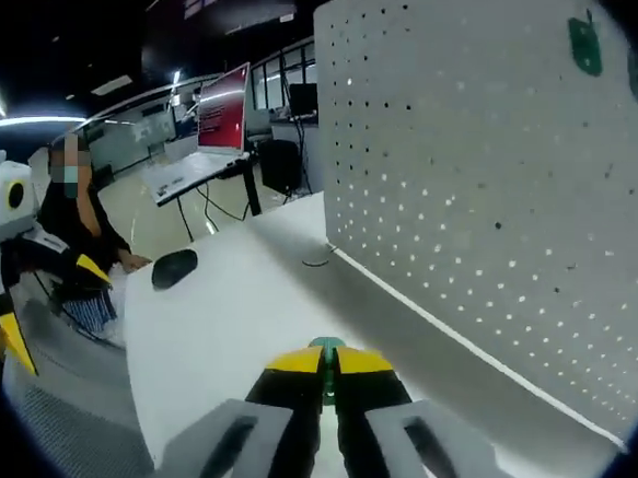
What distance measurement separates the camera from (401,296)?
295 mm

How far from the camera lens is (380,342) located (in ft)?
0.796

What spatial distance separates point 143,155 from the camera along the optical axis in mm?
4527

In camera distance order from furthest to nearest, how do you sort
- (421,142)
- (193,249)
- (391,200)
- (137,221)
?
(137,221), (193,249), (391,200), (421,142)

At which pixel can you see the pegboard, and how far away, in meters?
(487, 177), 0.142 meters

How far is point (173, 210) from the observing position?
262.4 cm

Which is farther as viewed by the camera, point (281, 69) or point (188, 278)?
point (281, 69)

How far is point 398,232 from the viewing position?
0.250 metres

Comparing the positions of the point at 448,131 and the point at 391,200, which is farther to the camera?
the point at 391,200

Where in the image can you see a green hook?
[326,349]

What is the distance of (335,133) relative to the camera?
27.0 centimetres

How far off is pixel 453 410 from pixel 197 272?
423 mm

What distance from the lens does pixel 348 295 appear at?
308 mm

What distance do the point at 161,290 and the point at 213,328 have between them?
151 millimetres

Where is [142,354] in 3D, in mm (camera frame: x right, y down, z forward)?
(-248, 162, 222)

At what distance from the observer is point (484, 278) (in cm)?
17.5

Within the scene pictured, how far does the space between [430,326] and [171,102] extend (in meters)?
6.790

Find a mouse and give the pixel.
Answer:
[174, 267]

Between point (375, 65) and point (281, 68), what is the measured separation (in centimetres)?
605.2

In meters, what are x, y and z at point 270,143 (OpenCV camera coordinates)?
(-0.533, -1.045, 2.359)
